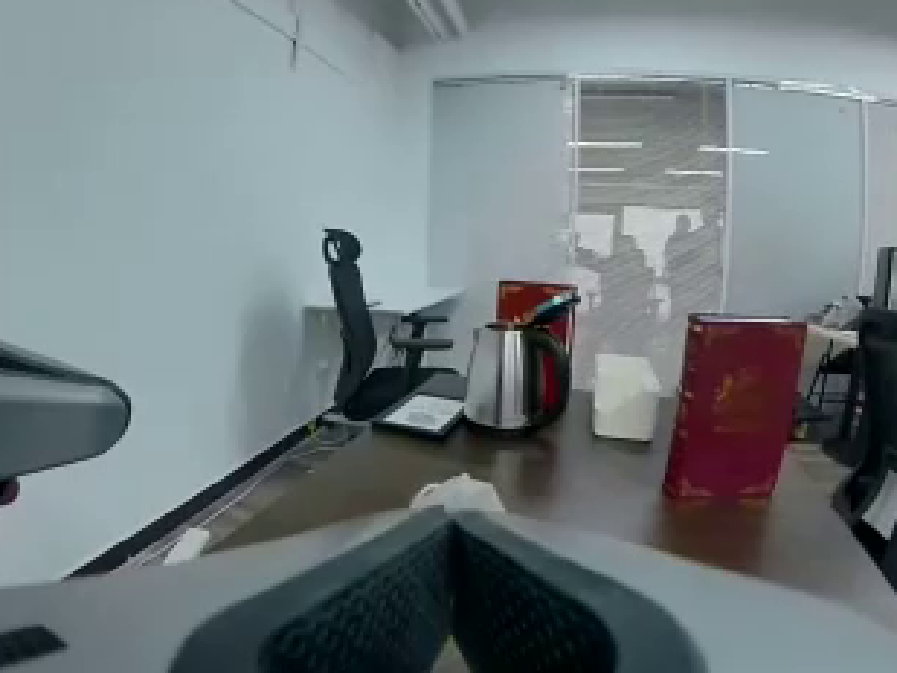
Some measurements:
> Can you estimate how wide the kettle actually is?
approximately 191 mm
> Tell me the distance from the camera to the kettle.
approximately 796 mm
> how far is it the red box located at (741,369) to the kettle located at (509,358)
approximately 392 mm
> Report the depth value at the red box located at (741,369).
approximately 542 mm
